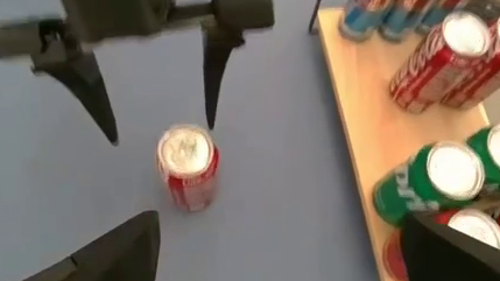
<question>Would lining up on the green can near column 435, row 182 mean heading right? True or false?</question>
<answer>True</answer>
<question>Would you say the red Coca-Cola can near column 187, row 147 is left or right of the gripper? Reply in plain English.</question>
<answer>Relative to my fingers, the red Coca-Cola can near column 187, row 147 is on my left.</answer>
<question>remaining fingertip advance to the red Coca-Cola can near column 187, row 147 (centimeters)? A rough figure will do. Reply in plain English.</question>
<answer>The approach depth from the fingertips to the red Coca-Cola can near column 187, row 147 is about 26 cm.</answer>
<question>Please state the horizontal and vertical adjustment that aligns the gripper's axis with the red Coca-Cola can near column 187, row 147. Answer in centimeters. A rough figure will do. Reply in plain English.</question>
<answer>The alignment correction needed for the red Coca-Cola can near column 187, row 147 in the end effector's frame is 7 cm to the left and 6 cm down.</answer>
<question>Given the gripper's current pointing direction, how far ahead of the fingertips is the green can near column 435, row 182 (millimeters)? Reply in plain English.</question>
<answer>Measured along the approach axis, the fingertips are short of the green can near column 435, row 182 by 218 mm.</answer>
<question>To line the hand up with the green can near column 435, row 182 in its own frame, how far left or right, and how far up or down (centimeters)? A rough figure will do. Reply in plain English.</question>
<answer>The sideways and vertical offset from the gripper's axis to the green can near column 435, row 182 is 16 cm to the right and 8 cm down.</answer>
